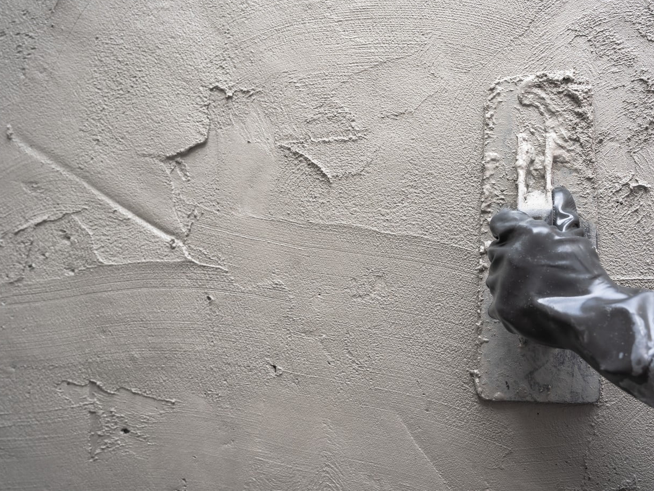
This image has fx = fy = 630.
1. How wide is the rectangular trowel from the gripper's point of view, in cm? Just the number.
10.4
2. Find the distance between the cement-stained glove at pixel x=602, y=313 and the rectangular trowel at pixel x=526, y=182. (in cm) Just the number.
15.6
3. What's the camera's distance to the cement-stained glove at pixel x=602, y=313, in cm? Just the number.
48.9
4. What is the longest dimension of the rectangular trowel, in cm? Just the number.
30.8
